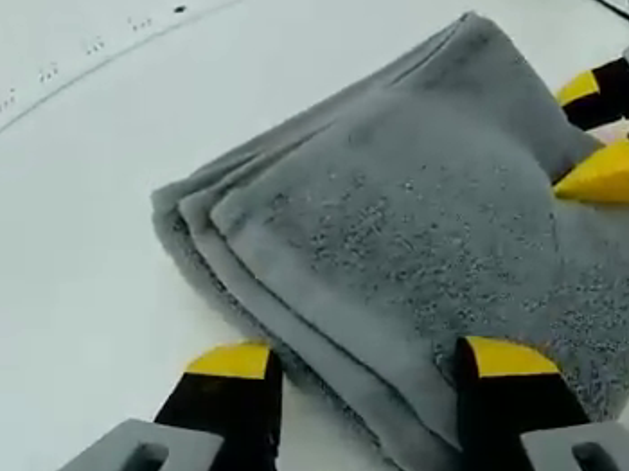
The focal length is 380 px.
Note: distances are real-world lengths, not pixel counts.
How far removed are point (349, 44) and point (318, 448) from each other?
23.4 cm

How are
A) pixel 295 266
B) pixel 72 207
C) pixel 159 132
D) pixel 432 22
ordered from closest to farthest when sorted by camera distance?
1. pixel 295 266
2. pixel 72 207
3. pixel 159 132
4. pixel 432 22

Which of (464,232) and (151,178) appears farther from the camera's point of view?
(151,178)

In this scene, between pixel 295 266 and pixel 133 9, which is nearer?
pixel 295 266

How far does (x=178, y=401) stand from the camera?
0.08 metres

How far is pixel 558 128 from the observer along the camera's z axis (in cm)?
15.0

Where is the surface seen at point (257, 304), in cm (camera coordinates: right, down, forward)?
(-1.9, 2.3, 12.4)

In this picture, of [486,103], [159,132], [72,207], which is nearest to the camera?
[486,103]

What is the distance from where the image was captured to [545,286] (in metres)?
0.12

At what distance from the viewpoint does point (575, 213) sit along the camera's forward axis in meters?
0.13

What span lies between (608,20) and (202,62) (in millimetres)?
447

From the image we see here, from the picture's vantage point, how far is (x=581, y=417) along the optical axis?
6.0cm

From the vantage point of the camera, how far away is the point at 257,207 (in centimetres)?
12.6

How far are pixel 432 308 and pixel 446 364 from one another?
0.02 m

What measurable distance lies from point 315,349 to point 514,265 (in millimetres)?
76

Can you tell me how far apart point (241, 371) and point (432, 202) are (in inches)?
3.38

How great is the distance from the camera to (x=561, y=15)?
0.28 m

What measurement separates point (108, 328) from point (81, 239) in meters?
0.05

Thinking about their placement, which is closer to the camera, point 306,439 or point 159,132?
point 306,439

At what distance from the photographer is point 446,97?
15.0cm

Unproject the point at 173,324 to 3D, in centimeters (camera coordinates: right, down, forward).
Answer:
(-5.9, 3.8, 14.8)

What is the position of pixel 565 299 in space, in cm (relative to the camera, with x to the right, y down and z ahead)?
(8.9, 2.7, 11.7)

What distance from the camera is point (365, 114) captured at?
14.5 cm
